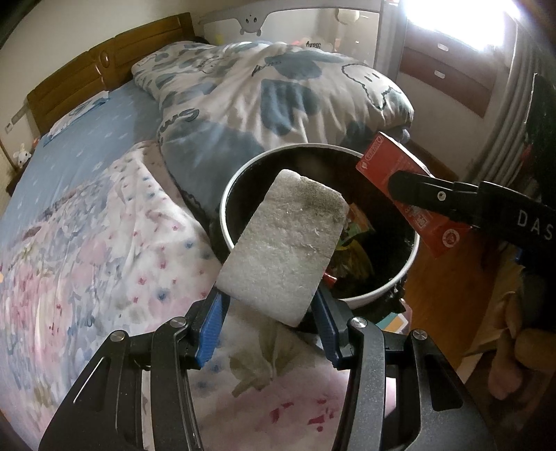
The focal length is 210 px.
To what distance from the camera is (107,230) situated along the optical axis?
0.715 ft

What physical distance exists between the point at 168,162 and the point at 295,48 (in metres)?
0.57

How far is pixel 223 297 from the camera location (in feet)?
0.33

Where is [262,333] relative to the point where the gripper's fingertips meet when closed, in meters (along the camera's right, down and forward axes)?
(-0.004, 0.044, 0.015)

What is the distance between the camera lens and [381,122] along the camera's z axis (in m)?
0.35

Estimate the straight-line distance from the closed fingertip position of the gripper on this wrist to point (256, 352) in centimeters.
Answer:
5.7

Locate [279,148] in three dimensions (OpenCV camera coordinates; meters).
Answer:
(0.014, -0.097, 0.250)

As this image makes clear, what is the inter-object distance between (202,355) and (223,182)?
0.791ft

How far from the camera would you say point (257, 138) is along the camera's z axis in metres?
0.29

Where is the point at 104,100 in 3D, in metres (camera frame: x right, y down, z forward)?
(-1.255, -0.986, 1.064)

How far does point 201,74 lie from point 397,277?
85.5 cm

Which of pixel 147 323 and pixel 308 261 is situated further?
pixel 147 323

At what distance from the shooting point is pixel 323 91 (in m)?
0.32

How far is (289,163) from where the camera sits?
10.37 inches

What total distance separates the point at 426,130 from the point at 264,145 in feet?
4.66

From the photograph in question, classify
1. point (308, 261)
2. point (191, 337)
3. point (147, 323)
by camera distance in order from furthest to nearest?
point (147, 323) → point (308, 261) → point (191, 337)

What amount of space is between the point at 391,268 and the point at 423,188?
0.12m

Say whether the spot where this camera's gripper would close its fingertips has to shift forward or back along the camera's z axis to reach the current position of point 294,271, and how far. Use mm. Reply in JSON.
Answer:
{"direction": "back", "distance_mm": 31}

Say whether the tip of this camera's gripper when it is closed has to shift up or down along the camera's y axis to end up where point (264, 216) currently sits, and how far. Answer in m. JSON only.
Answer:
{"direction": "up", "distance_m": 0.041}

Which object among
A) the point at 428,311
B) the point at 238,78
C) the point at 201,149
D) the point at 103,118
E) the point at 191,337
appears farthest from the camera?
the point at 103,118

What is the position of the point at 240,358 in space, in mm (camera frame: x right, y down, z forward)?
(-20, 95, 135)

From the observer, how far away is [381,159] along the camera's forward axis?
0.377 feet

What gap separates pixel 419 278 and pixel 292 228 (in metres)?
1.00

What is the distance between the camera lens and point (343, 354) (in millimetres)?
63

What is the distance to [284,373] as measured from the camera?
12.7 cm

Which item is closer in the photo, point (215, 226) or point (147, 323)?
point (147, 323)

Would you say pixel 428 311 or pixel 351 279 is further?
pixel 428 311
